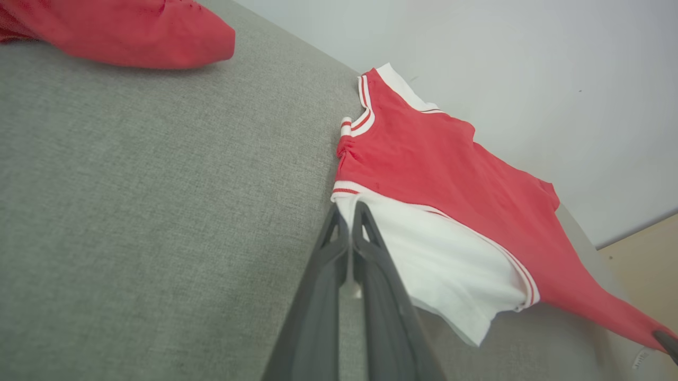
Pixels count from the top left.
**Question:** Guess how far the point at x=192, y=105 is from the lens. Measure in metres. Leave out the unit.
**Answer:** 0.172

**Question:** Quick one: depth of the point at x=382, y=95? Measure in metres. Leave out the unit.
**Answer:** 0.320

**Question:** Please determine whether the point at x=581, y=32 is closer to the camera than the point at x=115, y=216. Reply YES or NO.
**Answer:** NO

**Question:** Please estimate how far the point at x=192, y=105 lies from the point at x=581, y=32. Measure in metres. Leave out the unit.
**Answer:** 0.773

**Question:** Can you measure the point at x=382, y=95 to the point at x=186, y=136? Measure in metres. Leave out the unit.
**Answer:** 0.240

